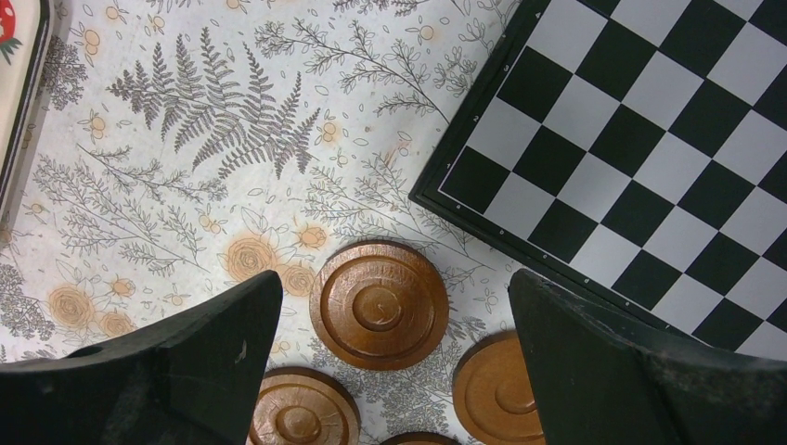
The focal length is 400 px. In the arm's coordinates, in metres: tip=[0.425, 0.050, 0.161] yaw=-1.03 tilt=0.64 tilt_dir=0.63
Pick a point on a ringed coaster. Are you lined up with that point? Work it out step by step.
Ringed coaster: pixel (307, 414)
Where the gripper would land if lowered vertically: (411, 201)
Gap right in the image ≈ -0.090 m
Gap up in the image ≈ -0.189 m
Image right, in the arm's axes = (cos(yaw), sin(yaw)) = (cos(-1.03), sin(-1.03)) = (0.515, -0.857)
Image up, in the arm's axes = (-sin(yaw), cos(yaw)) = (0.857, 0.515)
Move = gap right · image right + gap up · image up = -0.090 · (0.515, -0.857) + (-0.189) · (0.857, 0.515) = (-0.208, -0.020) m
Goal = tip + move = (0.425, 0.050) + (-0.208, -0.020) = (0.217, 0.030) m
Distance to move = √((-0.208)² + (-0.020)²) = 0.209 m
Lined up (within 0.02 m)? 0.209 ≥ 0.02, so no
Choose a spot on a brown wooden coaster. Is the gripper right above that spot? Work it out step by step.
Brown wooden coaster: pixel (378, 303)
Where the gripper would land if lowered vertically: (411, 201)
Gap right in the image ≈ -0.026 m
Gap up in the image ≈ -0.081 m
Image right, in the arm's axes = (cos(yaw), sin(yaw)) = (cos(-1.03), sin(-1.03)) = (0.515, -0.857)
Image up, in the arm's axes = (-sin(yaw), cos(yaw)) = (0.857, 0.515)
Move = gap right · image right + gap up · image up = -0.026 · (0.515, -0.857) + (-0.081) · (0.857, 0.515) = (-0.083, -0.019) m
Goal = tip + move = (0.425, 0.050) + (-0.083, -0.019) = (0.342, 0.031) m
Distance to move = √((-0.083)² + (-0.019)²) = 0.085 m
Lined up (within 0.02 m)? 0.085 ≥ 0.02, so no
